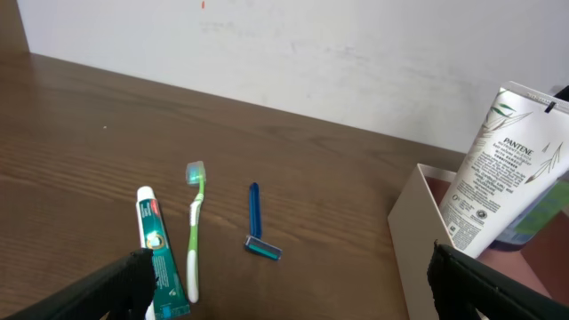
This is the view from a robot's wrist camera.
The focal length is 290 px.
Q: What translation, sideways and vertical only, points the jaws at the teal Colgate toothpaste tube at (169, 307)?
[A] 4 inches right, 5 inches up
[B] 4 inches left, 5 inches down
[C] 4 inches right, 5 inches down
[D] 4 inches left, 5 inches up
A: B
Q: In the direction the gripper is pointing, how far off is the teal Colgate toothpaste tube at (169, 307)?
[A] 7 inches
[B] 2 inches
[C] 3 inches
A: C
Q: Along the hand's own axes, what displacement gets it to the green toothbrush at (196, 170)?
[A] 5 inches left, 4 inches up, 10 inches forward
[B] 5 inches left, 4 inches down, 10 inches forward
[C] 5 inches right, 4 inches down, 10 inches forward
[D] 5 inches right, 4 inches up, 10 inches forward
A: B
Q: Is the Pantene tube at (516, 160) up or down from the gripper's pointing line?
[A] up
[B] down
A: B
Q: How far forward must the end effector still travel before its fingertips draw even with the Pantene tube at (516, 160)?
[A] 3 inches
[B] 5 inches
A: B
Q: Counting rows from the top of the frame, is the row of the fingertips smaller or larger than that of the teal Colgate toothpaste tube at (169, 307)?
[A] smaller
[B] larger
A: A
